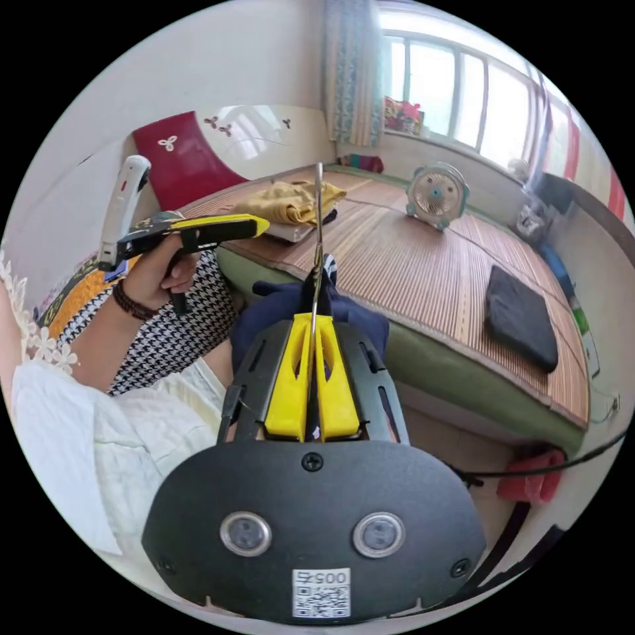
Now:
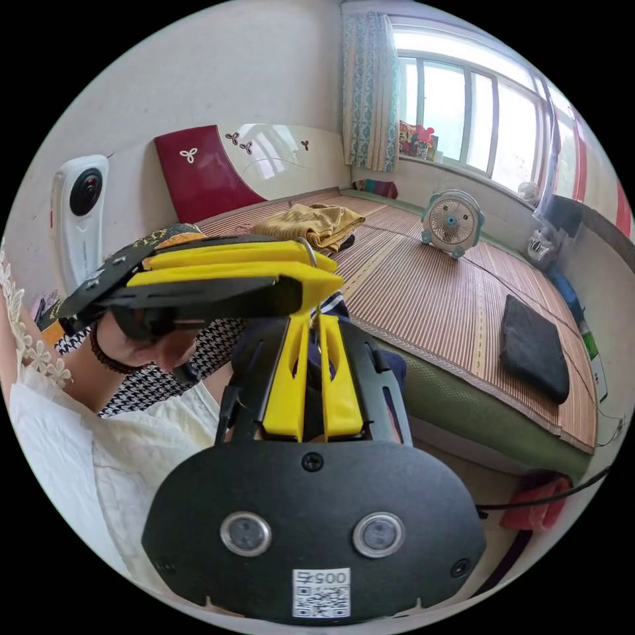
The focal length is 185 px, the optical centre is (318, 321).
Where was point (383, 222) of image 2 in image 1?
[367, 196]
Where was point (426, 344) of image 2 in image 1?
[408, 312]
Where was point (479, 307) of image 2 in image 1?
[463, 276]
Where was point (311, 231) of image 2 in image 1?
[291, 207]
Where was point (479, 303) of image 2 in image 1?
[463, 272]
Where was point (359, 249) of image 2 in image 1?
[342, 222]
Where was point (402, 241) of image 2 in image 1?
[386, 214]
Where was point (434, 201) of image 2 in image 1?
[418, 174]
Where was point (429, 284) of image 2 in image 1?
[412, 255]
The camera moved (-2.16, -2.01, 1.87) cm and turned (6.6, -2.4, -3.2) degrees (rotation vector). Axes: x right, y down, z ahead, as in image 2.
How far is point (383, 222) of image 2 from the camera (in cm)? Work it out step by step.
Match in image 1: (367, 196)
Lens distortion: too large to triangulate
Depth by eye ≈ 107.8 cm
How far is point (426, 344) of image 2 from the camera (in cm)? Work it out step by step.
Match in image 1: (408, 312)
Lens distortion: too large to triangulate
Depth by eye ≈ 44.4 cm
